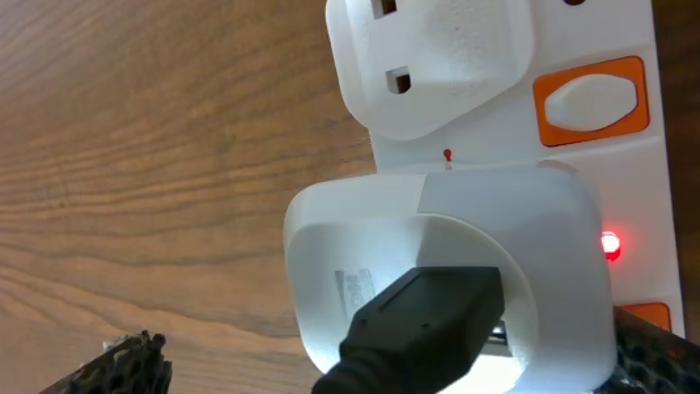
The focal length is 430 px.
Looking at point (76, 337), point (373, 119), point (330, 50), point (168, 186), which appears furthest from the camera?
point (76, 337)

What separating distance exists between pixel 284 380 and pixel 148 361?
0.360ft

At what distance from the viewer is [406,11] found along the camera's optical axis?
96 millimetres

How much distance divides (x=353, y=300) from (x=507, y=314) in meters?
0.030

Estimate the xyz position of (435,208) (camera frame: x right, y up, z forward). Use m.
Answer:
(0.015, -0.002, 0.075)

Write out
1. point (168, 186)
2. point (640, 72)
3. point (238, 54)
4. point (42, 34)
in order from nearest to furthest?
point (640, 72) < point (238, 54) < point (168, 186) < point (42, 34)

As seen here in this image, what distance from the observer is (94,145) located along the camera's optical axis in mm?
228

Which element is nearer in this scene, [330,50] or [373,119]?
[373,119]

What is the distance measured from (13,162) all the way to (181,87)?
183 millimetres

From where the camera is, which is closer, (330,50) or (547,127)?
(547,127)

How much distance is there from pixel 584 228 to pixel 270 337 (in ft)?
0.507

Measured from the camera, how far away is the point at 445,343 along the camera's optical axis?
51mm

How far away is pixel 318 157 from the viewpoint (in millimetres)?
155

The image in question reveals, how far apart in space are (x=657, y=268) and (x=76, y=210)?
0.283m

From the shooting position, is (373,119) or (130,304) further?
(130,304)

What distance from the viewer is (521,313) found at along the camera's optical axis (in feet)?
0.225

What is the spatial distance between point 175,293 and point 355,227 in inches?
6.78

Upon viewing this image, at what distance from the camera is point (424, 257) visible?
7.5cm

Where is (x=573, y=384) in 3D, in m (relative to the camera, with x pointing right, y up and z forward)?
(0.039, -0.032, 0.072)

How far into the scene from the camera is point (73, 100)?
0.752 feet

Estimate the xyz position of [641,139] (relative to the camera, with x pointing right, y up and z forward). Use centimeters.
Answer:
(6.1, 1.2, 8.7)

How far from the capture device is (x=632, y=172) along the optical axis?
88mm

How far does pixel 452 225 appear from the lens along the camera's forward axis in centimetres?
7.2
